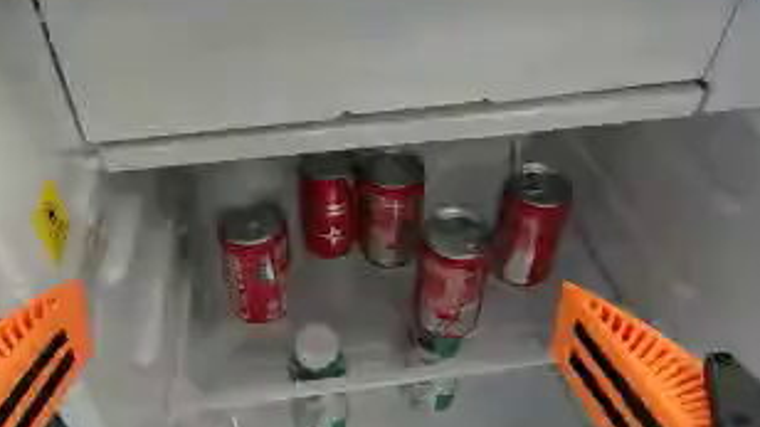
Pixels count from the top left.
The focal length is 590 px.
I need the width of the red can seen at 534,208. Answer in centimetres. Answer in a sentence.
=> The real width of the red can seen at 534,208 is roughly 5.1 cm.
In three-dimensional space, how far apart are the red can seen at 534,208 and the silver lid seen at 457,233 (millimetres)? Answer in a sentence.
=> As the crow flies, the red can seen at 534,208 to the silver lid seen at 457,233 is 72 mm.
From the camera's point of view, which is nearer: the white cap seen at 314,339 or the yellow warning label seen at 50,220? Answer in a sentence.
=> From the camera's viewpoint, the closer of the white cap seen at 314,339 and the yellow warning label seen at 50,220 is the yellow warning label.
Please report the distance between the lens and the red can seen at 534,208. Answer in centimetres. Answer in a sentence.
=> The red can seen at 534,208 sits 48.0 cm from the camera.
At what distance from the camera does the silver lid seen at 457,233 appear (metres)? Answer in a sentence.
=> The silver lid seen at 457,233 has a depth from the camera of 0.460 m.
